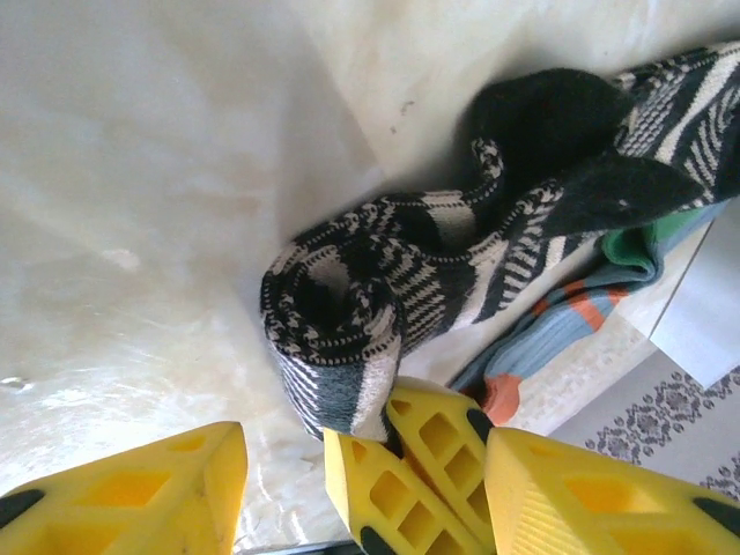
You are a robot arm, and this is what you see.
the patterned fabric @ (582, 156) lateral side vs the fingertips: right
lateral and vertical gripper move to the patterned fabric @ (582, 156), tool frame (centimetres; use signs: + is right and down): 5.7, -4.9
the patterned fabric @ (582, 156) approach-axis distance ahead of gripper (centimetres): 5.4
